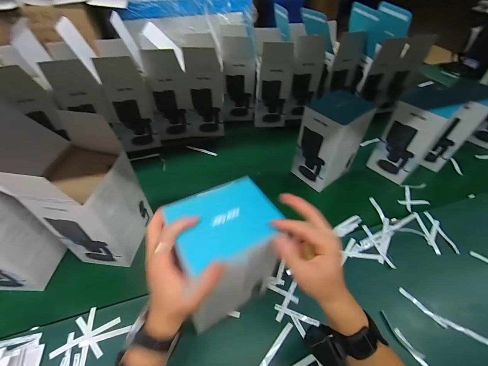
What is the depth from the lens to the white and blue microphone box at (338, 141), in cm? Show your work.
Edge pixels: (349, 92), (308, 185)
True size across the view ≈ 28.9 cm
Apparent size = √((349 − 308)² + (185 − 92)²) = 102 px
Focal length ≈ 240 px
Distance from the camera = focal length × true size ÷ apparent size = 240 × 28.9 ÷ 102 = 68.0 cm
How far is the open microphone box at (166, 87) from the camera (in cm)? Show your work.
Edge pixels: (151, 22), (174, 139)
True size across the view ≈ 39.7 cm
Apparent size = √((174 − 151)² + (139 − 22)²) = 119 px
Distance from the camera = focal length × true size ÷ apparent size = 240 × 39.7 ÷ 119 = 80.1 cm
